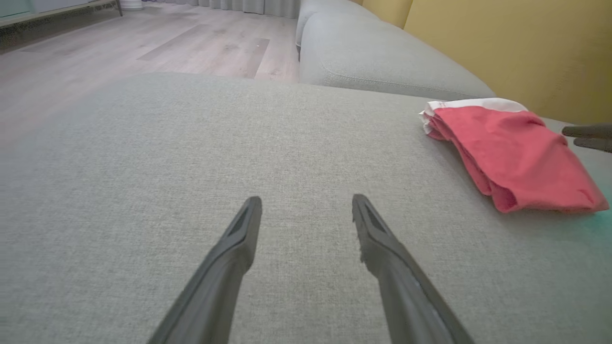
**Range to the yellow wall at <516, 47>?
[A] 67 cm [B] 15 cm [C] 32 cm**
A

**Camera distance of point <337, 241>?
[A] 18 cm [B] 9 cm [C] 5 cm [D] 35 cm**
A

**which one closer to camera, point <503, 89> or point <163, 279>?
[A] point <503, 89> [B] point <163, 279>**
B

**I need to know which of point <260, 150> and point <455, 12> is farther from the camera.
[A] point <260, 150> [B] point <455, 12>**
B

**What depth does the camera see point <111, 183> at?
[A] 8 cm [B] 20 cm [C] 13 cm [D] 6 cm**
B

**Say whether point <239, 26> is located less than 100 cm from the camera that shot this.
[A] No [B] Yes**
A

